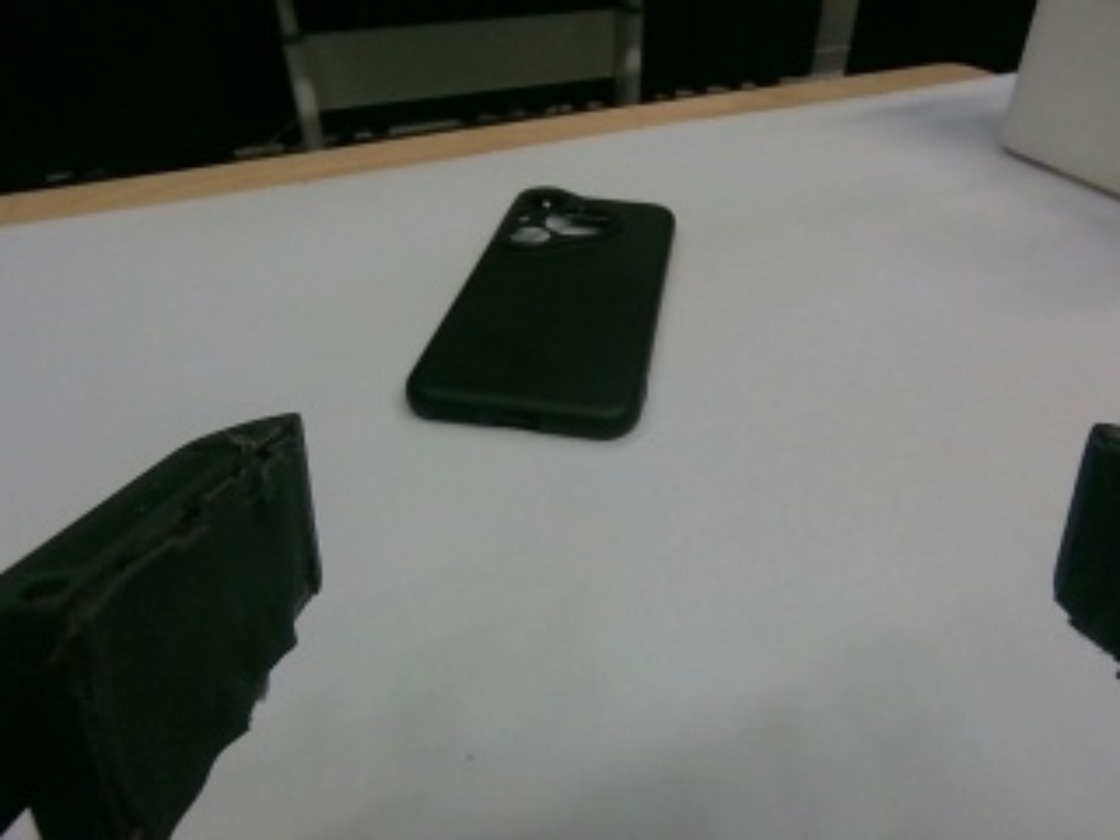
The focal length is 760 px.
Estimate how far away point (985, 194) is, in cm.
41.1
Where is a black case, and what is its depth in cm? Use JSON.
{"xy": [551, 316], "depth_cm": 28.1}
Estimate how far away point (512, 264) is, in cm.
30.9
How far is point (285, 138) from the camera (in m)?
1.641
